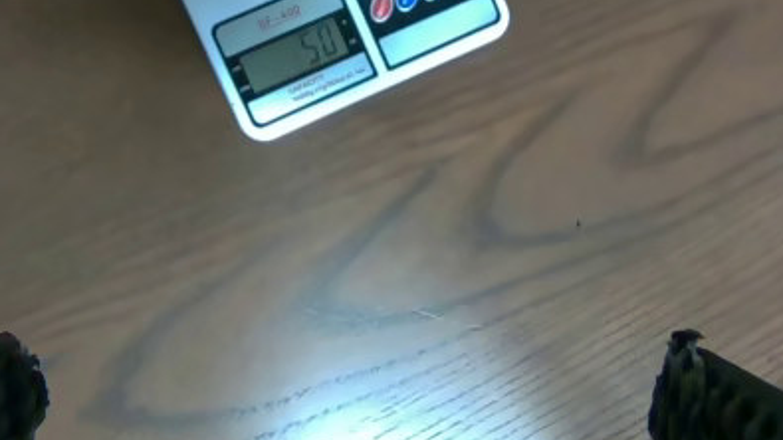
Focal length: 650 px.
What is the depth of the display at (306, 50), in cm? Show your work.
Physical size ≈ 5.2 cm
Edges: (246, 76), (342, 35)
Apparent size = √((342 - 246)² + (76 - 35)²) = 104 px
Depth = focal length × physical size / apparent size = 650 × 5.2 / 104 = 32.5 cm
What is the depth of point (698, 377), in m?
0.09
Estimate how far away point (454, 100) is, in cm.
34.6
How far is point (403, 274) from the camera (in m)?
0.33
